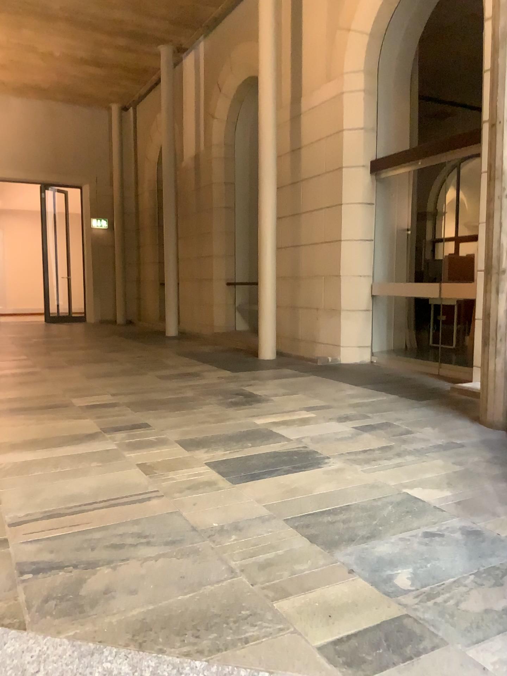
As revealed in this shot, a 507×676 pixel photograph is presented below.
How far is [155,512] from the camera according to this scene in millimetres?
2152

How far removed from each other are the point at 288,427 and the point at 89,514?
1.53 m

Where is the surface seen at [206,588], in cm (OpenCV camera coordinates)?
(-13, 74, 162)

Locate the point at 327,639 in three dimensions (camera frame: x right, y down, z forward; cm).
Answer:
(18, 75, 138)

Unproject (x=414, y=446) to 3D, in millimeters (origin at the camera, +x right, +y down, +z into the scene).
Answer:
(858, 612, 2982)

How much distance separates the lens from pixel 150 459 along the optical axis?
2.79m

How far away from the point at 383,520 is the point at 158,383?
299cm

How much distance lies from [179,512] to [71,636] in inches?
30.5

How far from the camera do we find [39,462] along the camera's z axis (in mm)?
2730

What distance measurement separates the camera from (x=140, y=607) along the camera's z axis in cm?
153

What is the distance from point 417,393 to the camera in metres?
4.30

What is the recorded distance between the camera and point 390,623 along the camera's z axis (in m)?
1.44

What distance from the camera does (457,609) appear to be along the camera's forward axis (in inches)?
59.3

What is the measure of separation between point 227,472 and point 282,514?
53cm

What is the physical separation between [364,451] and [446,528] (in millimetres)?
914

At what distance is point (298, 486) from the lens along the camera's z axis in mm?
2438

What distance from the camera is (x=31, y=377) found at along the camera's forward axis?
16.1 ft
